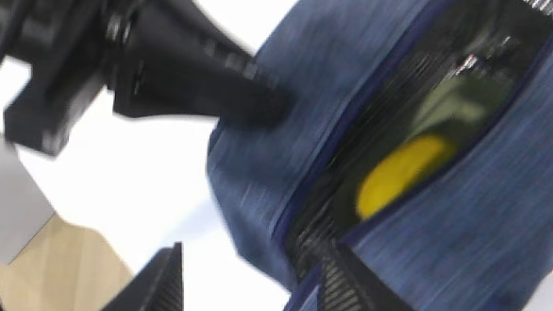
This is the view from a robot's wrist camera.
* **the bag near (381, 127) approach depth from the jaw tips:** 11 centimetres
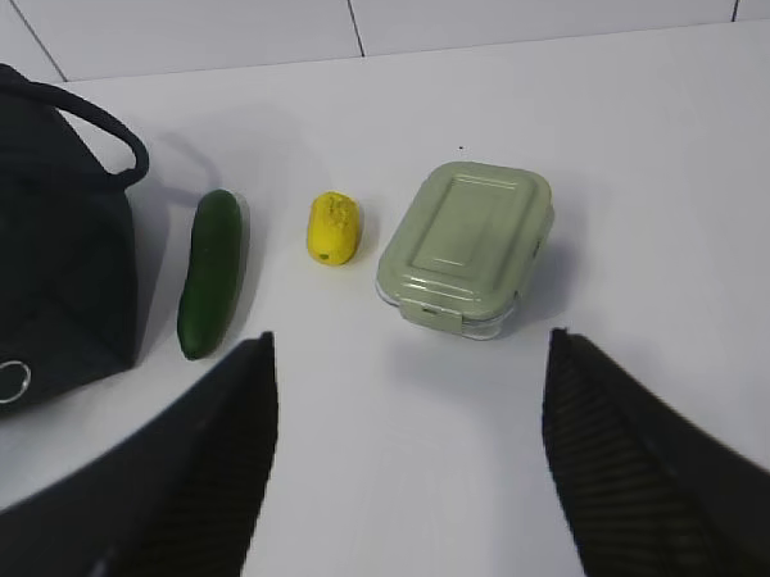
* **the bag near (67, 230) approach depth from the jaw tips:** 31 centimetres
